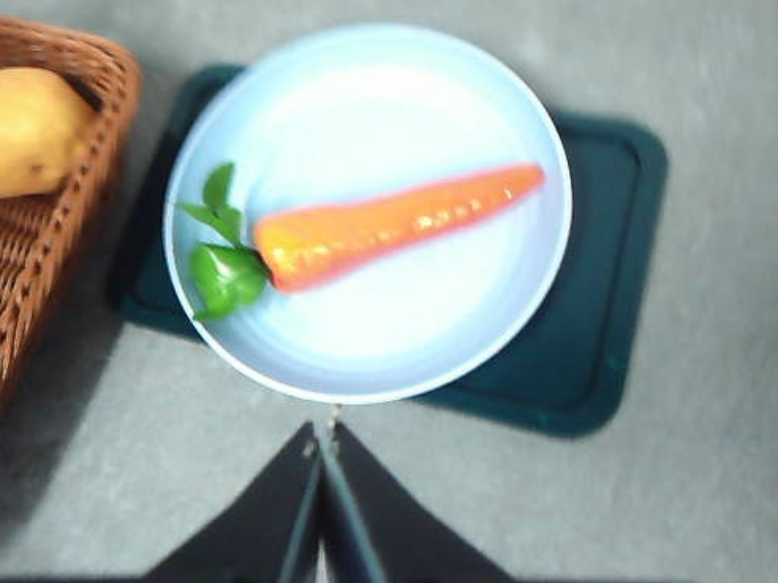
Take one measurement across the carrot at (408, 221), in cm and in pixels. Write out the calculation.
True size ≈ 13.0 cm
Edges: (263, 258), (528, 192)
Size in pixels = √((528 - 263)² + (258 - 192)²) = 273 px
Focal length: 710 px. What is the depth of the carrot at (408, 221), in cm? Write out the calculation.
Distance from the camera = focal length × true size / size in pixels = 710 × 13.0 / 273 = 33.8 cm
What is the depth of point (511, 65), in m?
0.390
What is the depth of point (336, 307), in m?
0.360
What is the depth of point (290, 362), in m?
0.350
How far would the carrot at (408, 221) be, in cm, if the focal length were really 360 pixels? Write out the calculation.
Distance from the camera = focal length × true size / size in pixels = 360 × 13.0 / 273 = 17.1 cm
